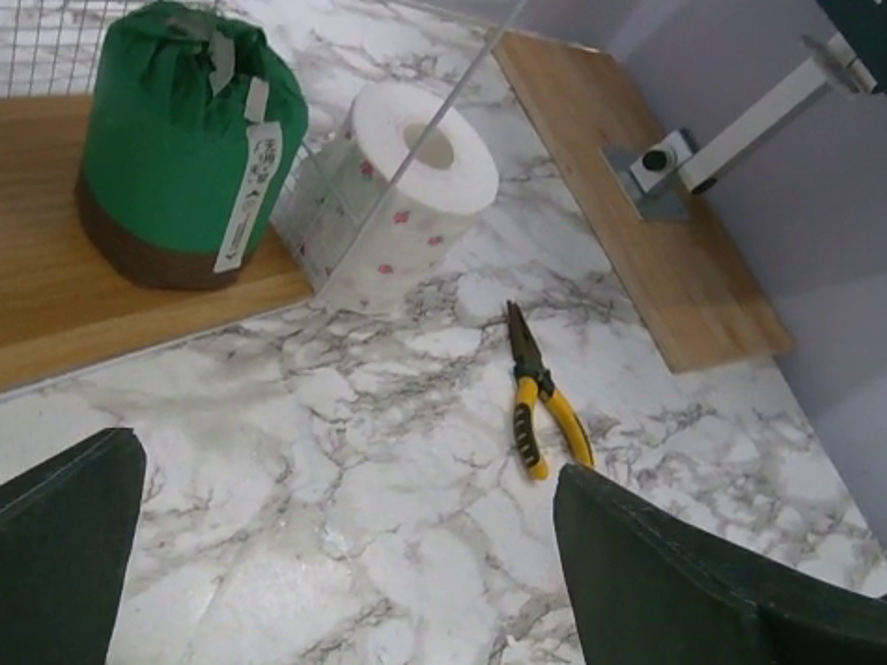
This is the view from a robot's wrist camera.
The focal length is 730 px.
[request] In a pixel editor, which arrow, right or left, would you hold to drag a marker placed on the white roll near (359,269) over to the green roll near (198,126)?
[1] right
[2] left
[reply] 2
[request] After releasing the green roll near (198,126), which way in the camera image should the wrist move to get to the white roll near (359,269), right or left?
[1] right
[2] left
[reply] 1
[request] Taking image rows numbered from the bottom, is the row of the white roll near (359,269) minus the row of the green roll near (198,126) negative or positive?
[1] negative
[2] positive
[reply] 1
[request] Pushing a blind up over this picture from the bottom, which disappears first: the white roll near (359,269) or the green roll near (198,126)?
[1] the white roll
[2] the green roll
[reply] 1
